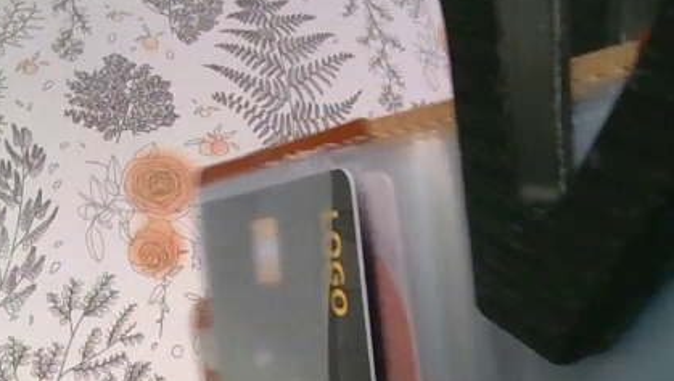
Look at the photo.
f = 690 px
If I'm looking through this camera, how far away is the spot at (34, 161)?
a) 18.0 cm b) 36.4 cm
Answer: b
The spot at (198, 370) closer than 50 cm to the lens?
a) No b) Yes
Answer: b
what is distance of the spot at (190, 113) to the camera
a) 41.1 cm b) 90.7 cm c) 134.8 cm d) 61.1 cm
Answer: a
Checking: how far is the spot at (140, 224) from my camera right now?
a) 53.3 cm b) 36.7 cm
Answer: b
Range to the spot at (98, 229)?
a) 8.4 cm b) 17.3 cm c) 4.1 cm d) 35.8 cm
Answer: d
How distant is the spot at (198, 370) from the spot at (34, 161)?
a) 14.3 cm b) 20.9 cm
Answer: a
